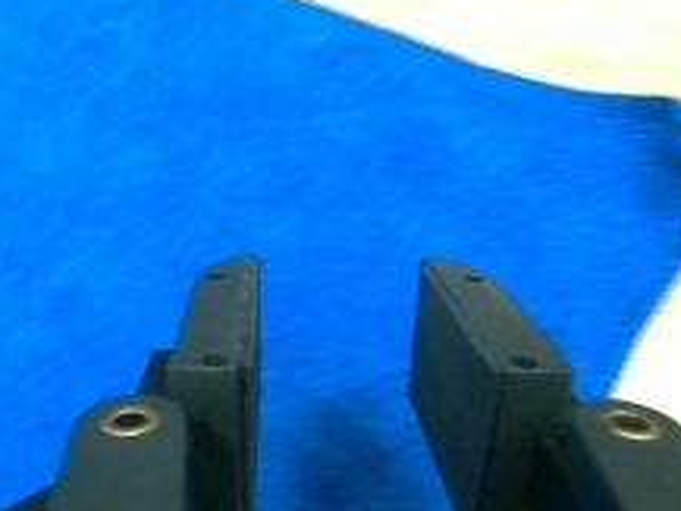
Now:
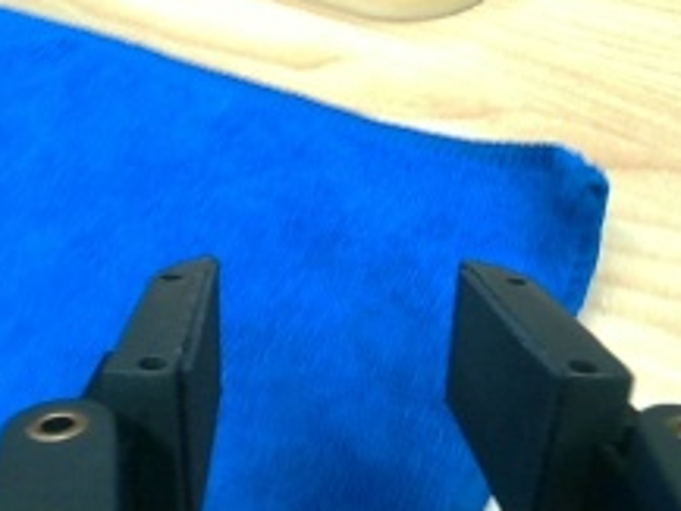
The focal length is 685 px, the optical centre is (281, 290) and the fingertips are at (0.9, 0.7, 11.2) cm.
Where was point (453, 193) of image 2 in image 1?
[556, 142]
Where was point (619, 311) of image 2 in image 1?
out of view
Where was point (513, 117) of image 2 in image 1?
[624, 66]
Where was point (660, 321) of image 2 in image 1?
out of view
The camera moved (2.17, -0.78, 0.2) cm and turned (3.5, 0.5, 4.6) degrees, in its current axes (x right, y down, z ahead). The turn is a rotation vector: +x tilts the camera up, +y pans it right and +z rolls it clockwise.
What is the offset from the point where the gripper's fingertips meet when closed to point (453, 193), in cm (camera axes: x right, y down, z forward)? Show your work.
In image 1: (556, 142)
Lens distortion: small
Corrected for the turn = (556, 142) rotated by (-3.5, -0.5, -4.6) degrees = (535, 165)
Disparity in x = 535 - 453 = 82 px
Pixels from centre = 535 - 281 = 254 px
Depth = (focal length * move right - pixels from centre * move ahead) / disparity = (685 * 2.17 - 254 * 0.2) / 82 = (1486.45 - 50.8) / 82 = 1435.65 / 82 = 17.5 cm
Right of the camera = (x - centre x) * depth / focal length = (453 - 281) * 17.5 / 685 = 4.4 cm
Down from the camera = (y - centre y) * depth / focal length = (193 - 290) * 17.5 / 685 = -2.5 cm
Offset = (right, down, depth) - fingertips = (4.4, -2.5, 17.5) - (0.9, 0.7, 11.2) = (3.5, -3.2, 6.3) cm
Between the fingers? no
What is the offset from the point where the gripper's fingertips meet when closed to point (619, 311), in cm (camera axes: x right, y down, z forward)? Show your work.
In image 1: out of view, so can't triangulate
Estimated depth ~ 14.8 cm
Right of the camera = (x - centre x) * depth / focal length = (619 - 281) * 14.8 / 685 = 7.3 cm
Down from the camera = (y - centre y) * depth / focal length = (311 - 290) * 14.8 / 685 = 0.5 cm
Offset = (right, down, depth) - fingertips = (7.3, 0.5, 14.8) - (0.9, 0.7, 11.2) = (6.4, -0.2, 3.6) cm
Between the fingers? no
